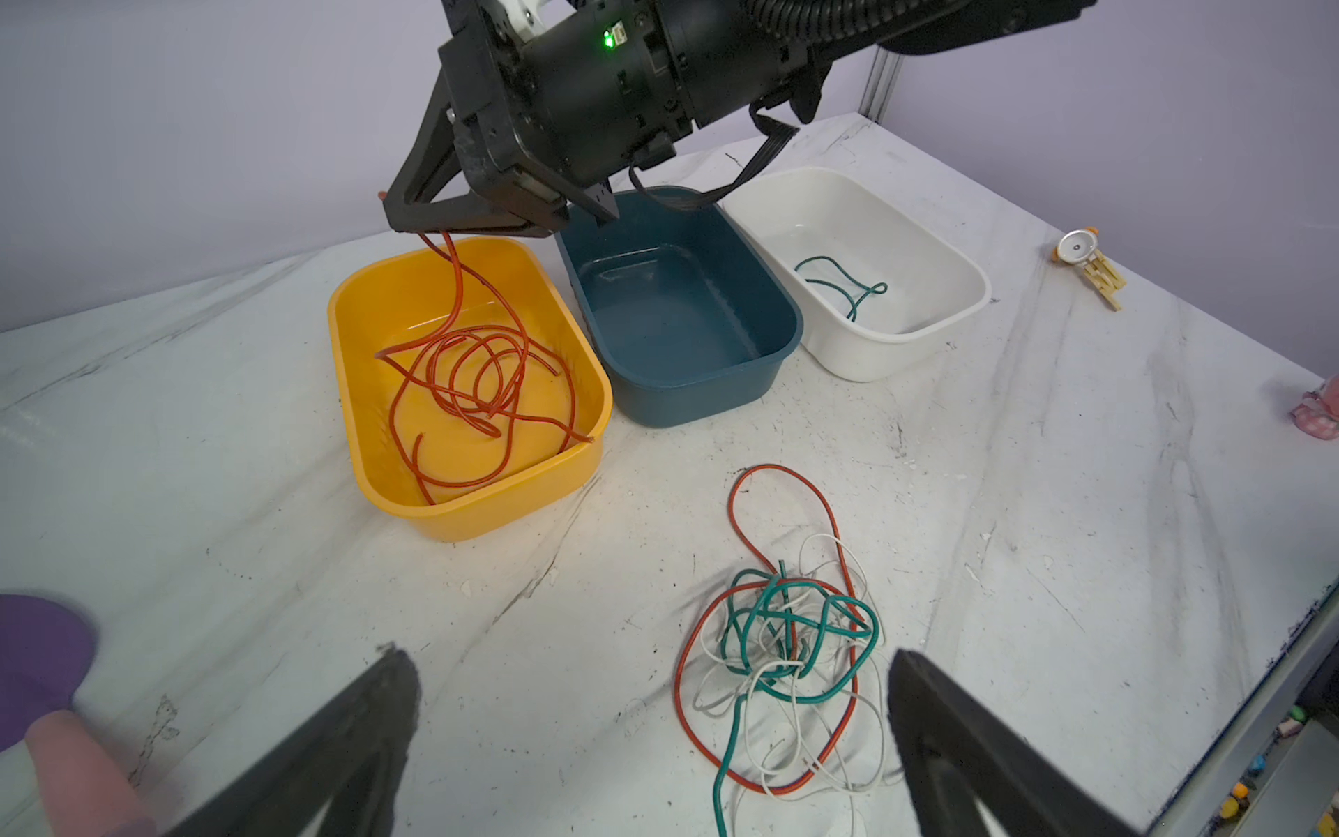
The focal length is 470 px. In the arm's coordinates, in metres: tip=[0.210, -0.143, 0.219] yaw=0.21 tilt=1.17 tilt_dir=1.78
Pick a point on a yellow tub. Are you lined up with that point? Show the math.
Yellow tub: at (392, 300)
Going straight down, the gripper lands at: (647, 783)
Error right in the image: about -0.225 m
Error up in the image: about 0.316 m
Image right, in the arm's axes = (cos(yaw), sin(yaw)) = (cos(0.21), sin(0.21)) = (0.978, 0.208)
Image up, in the arm's axes = (-sin(yaw), cos(yaw)) = (-0.208, 0.978)
Move = error right * image right + error up * image up = -0.225 * (0.978, 0.208) + 0.316 * (-0.208, 0.978) = (-0.286, 0.262) m
Target = tip + move = (0.210, -0.143) + (-0.286, 0.262) = (-0.076, 0.119) m
Distance to move = sqrt((-0.286)^2 + 0.262^2) = 0.388 m
Lined up (within 0.02 m)? 0.388 >= 0.02, so no
